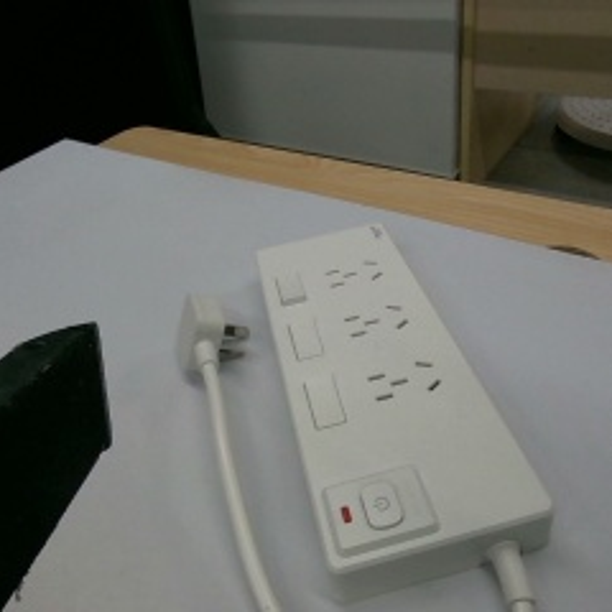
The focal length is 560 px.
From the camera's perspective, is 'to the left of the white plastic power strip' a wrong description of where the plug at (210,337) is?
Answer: no
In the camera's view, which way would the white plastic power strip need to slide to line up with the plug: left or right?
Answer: left
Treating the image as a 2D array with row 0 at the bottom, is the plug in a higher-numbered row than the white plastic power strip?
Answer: yes
